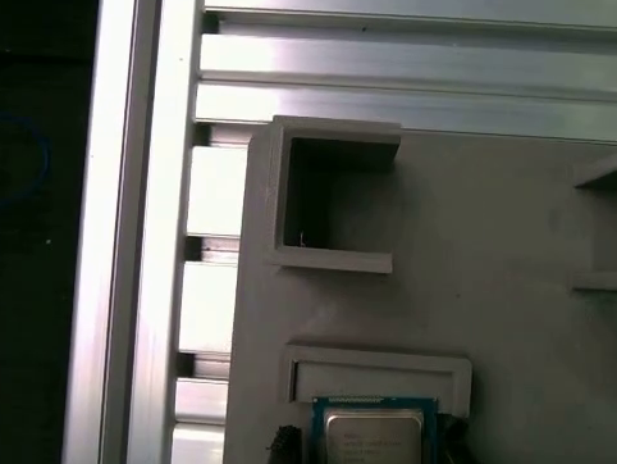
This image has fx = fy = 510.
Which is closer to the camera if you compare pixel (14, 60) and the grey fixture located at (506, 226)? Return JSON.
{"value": "grey fixture located at (506, 226)"}
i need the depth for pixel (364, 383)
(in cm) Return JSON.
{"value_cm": 15.5}
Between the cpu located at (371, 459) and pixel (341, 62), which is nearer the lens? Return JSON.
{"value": "cpu located at (371, 459)"}
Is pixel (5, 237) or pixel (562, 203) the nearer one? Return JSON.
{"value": "pixel (562, 203)"}
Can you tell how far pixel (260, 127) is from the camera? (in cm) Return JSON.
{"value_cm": 18.0}
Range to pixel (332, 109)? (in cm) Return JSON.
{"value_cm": 18.0}
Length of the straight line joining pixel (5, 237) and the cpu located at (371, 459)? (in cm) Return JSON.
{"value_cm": 113.9}
